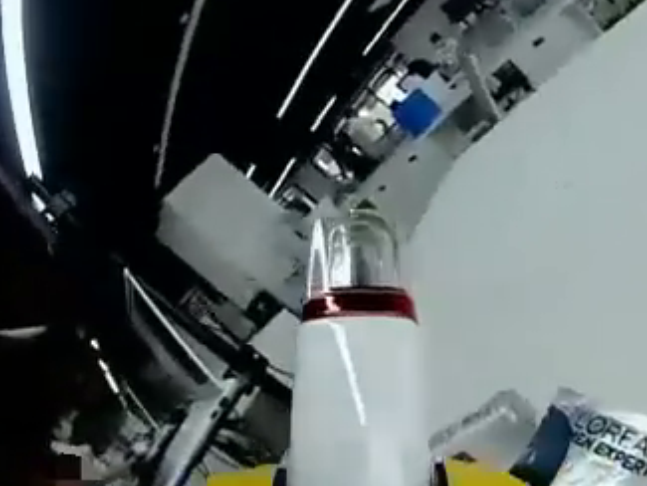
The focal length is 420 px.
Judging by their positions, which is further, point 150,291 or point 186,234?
point 186,234

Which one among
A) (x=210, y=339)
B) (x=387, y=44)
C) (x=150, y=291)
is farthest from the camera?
(x=387, y=44)

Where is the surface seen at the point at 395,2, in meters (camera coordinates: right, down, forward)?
(0.846, -3.135, 4.756)

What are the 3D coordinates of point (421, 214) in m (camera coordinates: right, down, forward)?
(0.691, -0.212, 2.940)

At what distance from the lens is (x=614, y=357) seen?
199 millimetres

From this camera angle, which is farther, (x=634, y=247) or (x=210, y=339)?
(x=210, y=339)

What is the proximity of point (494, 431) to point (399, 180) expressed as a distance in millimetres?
2722

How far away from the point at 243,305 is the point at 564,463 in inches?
175.22

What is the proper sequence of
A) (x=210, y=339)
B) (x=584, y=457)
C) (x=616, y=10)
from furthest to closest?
1. (x=616, y=10)
2. (x=210, y=339)
3. (x=584, y=457)

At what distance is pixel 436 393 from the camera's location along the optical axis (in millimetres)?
360

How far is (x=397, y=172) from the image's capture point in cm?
283.1

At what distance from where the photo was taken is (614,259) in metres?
0.258

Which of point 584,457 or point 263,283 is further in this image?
point 263,283

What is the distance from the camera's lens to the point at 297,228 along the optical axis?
4192mm

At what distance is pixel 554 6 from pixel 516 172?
199.2 centimetres

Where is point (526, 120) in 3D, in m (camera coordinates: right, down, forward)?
(0.404, -0.258, 0.756)

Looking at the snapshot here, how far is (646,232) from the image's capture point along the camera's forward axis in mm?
241

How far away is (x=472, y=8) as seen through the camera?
13.589 ft

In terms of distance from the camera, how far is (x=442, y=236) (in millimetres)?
697

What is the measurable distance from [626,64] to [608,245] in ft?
1.339

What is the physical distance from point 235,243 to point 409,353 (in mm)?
4431

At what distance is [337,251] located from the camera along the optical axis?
0.128 m

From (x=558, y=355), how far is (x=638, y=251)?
97 millimetres
